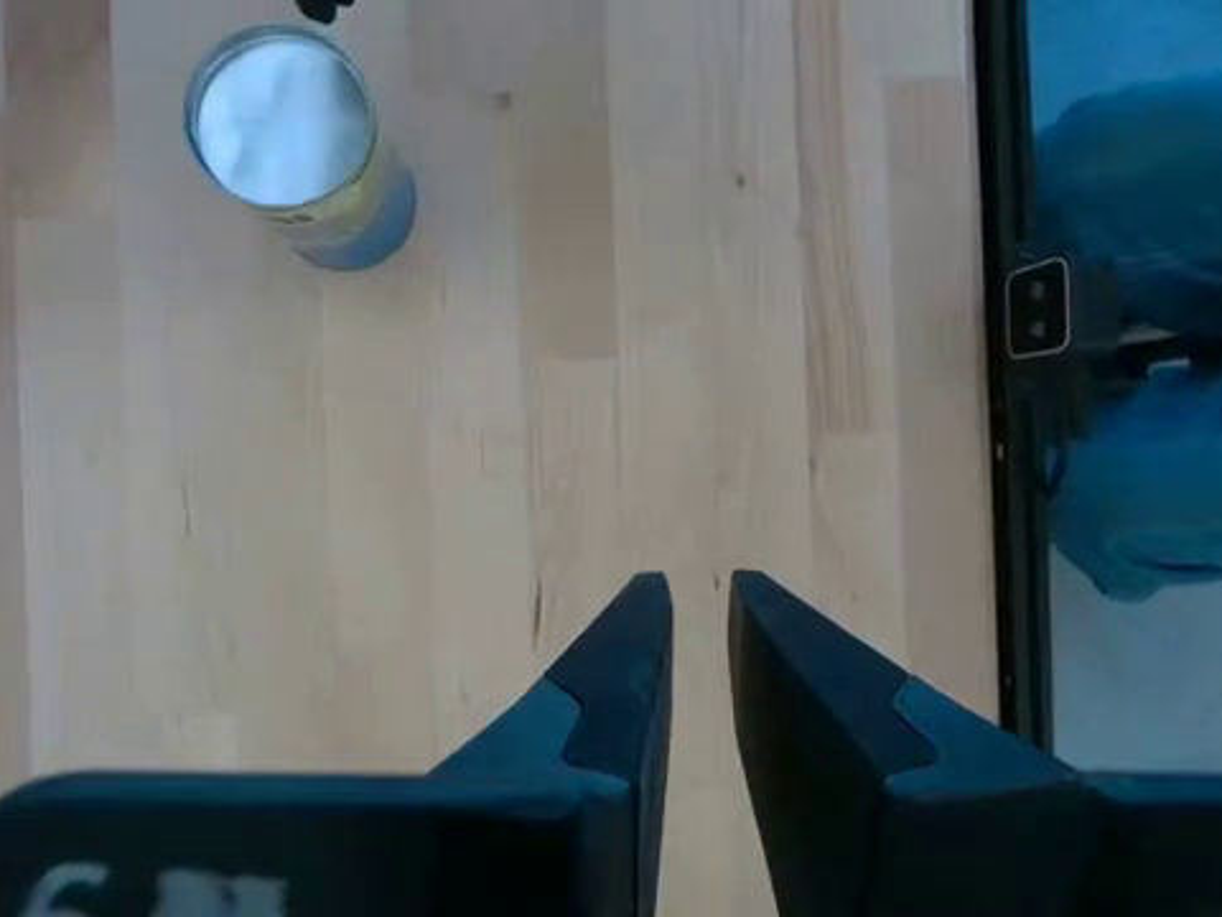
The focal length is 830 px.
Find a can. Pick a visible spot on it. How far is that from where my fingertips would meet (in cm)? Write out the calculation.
Where the fingertips would meet: at (691, 611), depth ≈ 11.0 cm
Can: at (344, 227), depth ≈ 33.2 cm
Ahead = object depth - fingertip depth = 33.2 - 11.0 = 22.2 cm
Right of the fingertips ≈ -11.9 cm
Down from the fingertips ≈ -11.6 cm
Total distance = √(ahead² + right² + down²) = √(22.2² + (-11.9)² + (-11.6)²) = 27.7 cm
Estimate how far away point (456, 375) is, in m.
0.398
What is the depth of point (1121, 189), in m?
0.467
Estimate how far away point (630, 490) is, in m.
0.405
